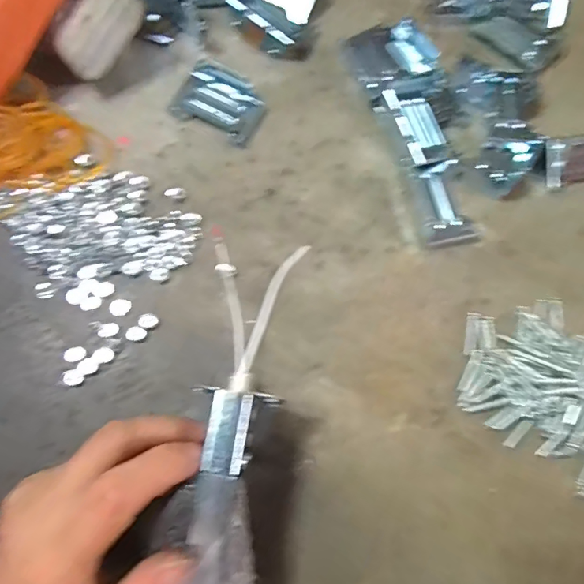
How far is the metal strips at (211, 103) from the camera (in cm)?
30.9
